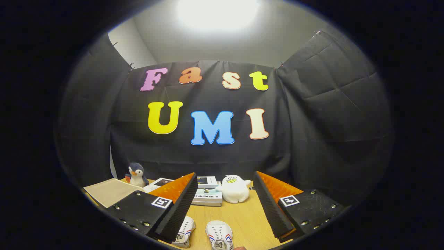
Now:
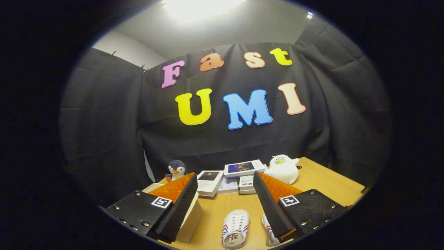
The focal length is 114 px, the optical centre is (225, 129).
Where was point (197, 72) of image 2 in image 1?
[175, 83]
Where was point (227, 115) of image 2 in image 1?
[191, 130]
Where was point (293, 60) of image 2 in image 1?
[270, 85]
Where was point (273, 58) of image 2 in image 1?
[251, 81]
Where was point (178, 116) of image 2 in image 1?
[147, 122]
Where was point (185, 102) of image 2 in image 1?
[156, 110]
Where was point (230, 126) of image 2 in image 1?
[192, 141]
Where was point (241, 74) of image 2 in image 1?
[215, 93]
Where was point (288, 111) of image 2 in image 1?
[251, 136]
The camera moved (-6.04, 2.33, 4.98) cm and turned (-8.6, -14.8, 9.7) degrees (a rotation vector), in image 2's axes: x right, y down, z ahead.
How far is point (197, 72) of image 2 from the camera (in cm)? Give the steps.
Same point in image 1: (175, 83)
Lens distortion: too large to triangulate
Depth by eye: about 90.5 cm
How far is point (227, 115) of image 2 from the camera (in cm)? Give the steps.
Same point in image 1: (191, 130)
Lens distortion: small
Without the rotation = (191, 130) rotated by (8.6, 14.8, -9.7) degrees = (220, 116)
Parallax in x = 220 - 227 = -7 px, too small to triangulate
Depth by eye: about 87.7 cm
